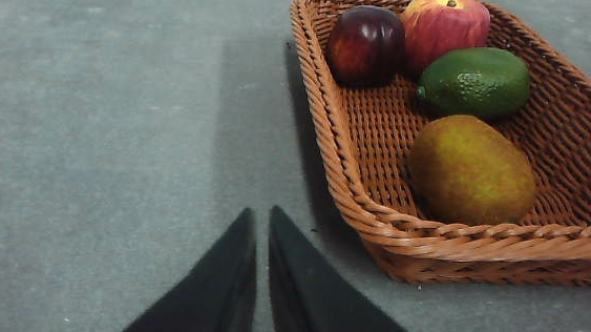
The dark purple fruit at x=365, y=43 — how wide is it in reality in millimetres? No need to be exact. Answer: Close to 61 millimetres.
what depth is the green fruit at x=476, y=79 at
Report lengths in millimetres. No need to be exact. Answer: Maybe 328 millimetres.
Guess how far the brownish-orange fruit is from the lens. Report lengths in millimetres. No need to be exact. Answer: I'd estimate 248 millimetres.
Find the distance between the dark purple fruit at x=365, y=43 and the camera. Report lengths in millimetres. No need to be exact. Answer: Approximately 365 millimetres.
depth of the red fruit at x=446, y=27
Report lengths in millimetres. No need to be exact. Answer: I'd estimate 367 millimetres.
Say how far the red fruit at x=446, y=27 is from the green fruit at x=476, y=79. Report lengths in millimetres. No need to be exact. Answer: Looks like 57 millimetres.
